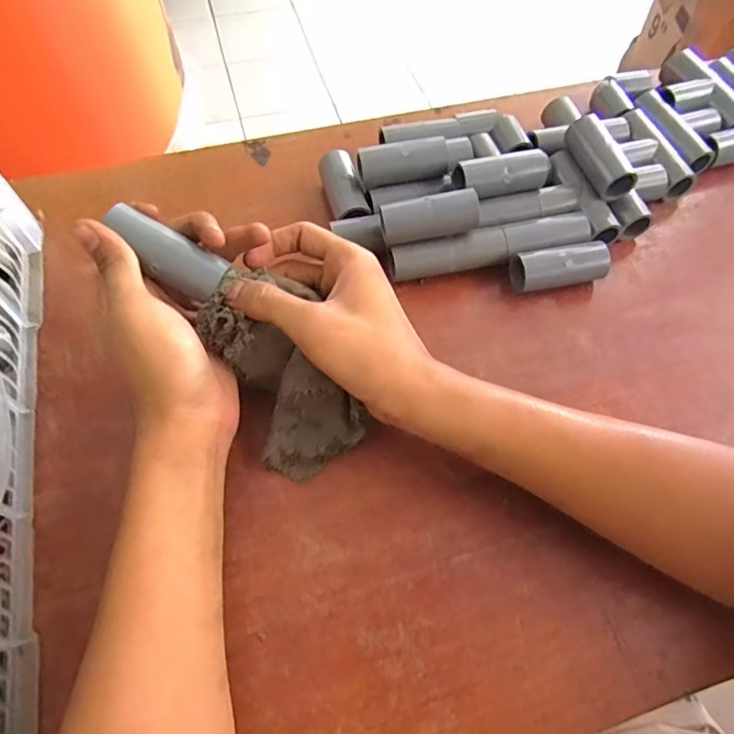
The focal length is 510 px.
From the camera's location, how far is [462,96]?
65.19 inches

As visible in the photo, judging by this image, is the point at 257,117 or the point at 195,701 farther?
the point at 257,117

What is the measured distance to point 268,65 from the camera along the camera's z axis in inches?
66.43

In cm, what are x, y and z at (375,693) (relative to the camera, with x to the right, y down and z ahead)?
(0.5, 17.0, 27.0)

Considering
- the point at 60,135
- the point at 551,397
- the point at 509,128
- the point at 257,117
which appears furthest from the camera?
the point at 257,117

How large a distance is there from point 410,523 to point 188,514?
12.8cm

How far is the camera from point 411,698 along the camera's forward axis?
10.56 inches

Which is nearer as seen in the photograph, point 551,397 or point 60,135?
point 551,397

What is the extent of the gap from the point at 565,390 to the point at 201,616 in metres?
0.261

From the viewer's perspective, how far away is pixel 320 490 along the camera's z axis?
31.8 centimetres

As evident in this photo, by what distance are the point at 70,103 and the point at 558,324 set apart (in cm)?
82.6

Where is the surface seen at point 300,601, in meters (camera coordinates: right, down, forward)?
(-0.037, 0.131, 0.290)

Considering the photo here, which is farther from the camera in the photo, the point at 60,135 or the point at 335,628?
the point at 60,135

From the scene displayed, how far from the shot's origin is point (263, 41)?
1769mm

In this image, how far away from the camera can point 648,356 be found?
370mm

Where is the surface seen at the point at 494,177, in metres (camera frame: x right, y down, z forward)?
(0.096, -0.143, 0.381)

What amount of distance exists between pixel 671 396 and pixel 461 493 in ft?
0.557

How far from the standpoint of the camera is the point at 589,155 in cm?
40.1

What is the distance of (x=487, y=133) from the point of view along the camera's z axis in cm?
44.0

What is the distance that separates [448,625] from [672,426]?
0.658 feet

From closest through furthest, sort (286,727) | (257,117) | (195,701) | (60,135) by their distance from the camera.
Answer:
1. (195,701)
2. (286,727)
3. (60,135)
4. (257,117)

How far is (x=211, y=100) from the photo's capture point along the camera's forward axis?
5.202 feet

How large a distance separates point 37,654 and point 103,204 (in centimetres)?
32.5
